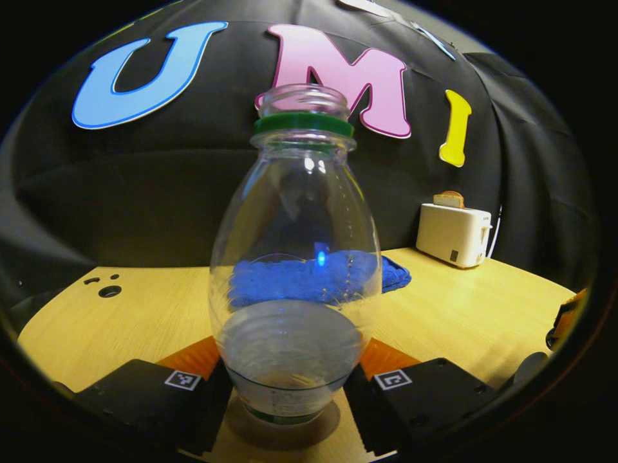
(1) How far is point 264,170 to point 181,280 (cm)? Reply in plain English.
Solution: The distance is about 32.0 centimeters.
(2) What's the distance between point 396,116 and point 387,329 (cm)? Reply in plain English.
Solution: Roughly 43.9 centimeters.
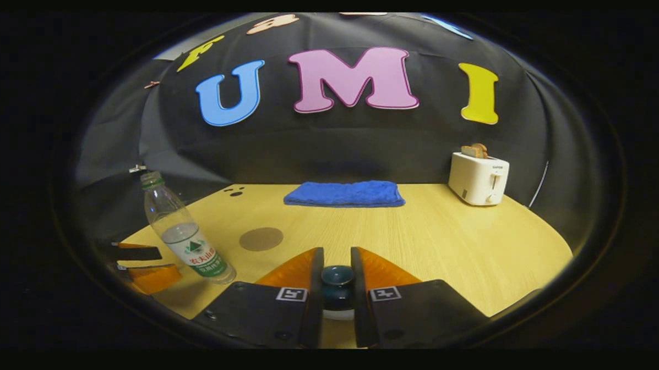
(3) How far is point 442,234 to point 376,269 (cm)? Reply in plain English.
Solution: The distance is about 29.0 centimeters.
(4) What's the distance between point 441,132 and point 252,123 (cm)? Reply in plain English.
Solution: Roughly 69.5 centimeters.
